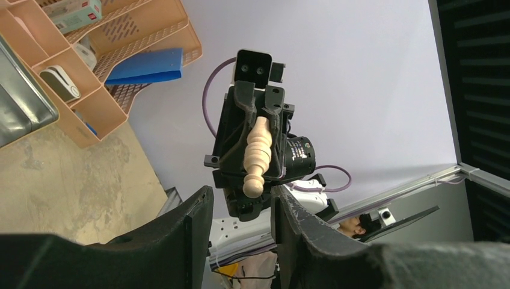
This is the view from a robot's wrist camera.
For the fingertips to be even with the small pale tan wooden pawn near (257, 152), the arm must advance 2.2 centimeters.
